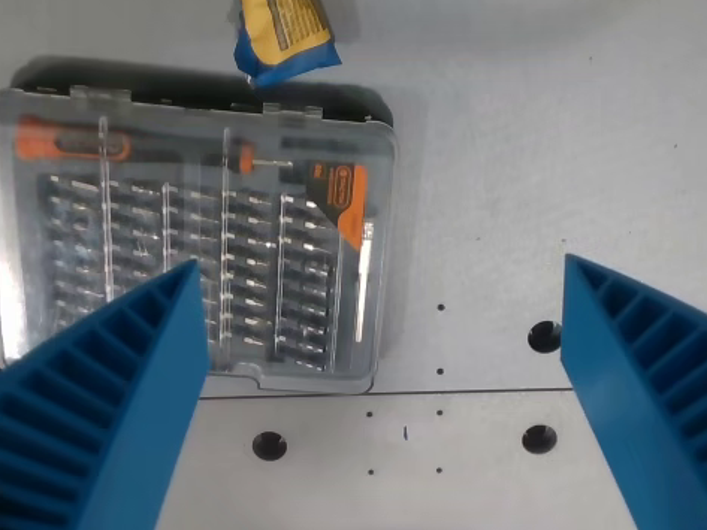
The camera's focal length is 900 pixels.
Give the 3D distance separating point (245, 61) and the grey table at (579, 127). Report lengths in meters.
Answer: 0.148 meters
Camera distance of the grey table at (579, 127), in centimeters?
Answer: 39.8 centimeters
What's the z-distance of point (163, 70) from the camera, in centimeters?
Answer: 39.2 centimeters
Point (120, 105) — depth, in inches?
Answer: 15.1 inches
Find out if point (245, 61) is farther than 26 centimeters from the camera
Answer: yes
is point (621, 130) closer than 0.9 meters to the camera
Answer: yes
